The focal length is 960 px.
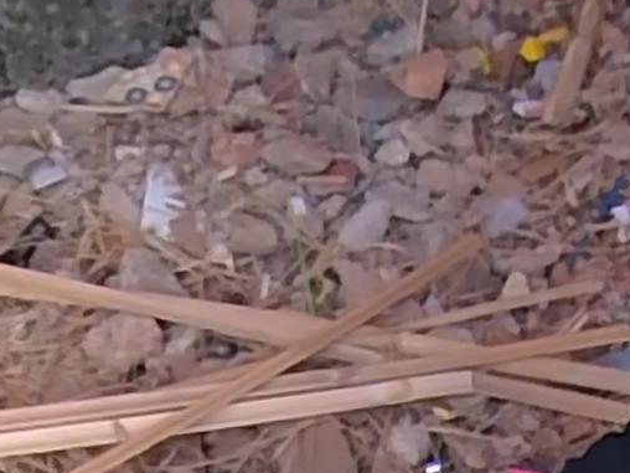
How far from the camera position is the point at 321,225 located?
111.2 cm

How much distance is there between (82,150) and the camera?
125.8 cm

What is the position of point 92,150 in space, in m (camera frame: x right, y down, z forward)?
(-0.288, -0.111, 1.261)

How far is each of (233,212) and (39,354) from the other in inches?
10.63

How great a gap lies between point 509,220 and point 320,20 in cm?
47.2

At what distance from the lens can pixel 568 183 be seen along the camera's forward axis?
1104 millimetres

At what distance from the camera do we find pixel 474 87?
1.274 m

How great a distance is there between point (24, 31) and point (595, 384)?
0.876 metres

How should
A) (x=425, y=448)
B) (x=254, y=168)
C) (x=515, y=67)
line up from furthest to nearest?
(x=515, y=67)
(x=254, y=168)
(x=425, y=448)

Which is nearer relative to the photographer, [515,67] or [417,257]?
[417,257]

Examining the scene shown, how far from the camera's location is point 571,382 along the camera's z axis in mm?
921

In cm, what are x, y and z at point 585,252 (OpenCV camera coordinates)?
(30.2, 1.8, 105.8)

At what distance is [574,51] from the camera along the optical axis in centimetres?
125.6

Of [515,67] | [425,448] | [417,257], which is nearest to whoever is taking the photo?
[425,448]

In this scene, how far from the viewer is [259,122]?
1253mm

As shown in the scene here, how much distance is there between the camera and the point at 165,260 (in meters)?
1.063

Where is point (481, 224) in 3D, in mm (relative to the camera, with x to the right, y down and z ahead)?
(182, -13, 1039)

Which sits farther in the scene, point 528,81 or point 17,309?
point 528,81

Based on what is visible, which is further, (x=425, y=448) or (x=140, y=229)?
(x=140, y=229)

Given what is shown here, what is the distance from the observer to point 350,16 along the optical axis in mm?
1393

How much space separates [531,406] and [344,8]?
2.346 feet

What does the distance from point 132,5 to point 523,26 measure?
556 millimetres

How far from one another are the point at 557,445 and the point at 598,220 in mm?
297
